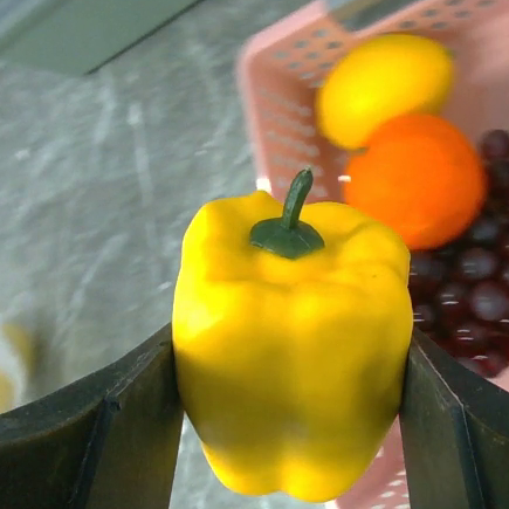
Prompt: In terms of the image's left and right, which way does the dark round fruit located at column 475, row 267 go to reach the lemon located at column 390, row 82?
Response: left

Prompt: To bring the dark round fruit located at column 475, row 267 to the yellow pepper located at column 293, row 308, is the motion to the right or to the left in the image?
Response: left

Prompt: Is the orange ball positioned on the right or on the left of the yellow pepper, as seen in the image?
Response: right

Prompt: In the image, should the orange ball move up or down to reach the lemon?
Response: up

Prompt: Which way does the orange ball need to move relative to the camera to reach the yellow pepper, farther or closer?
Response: closer

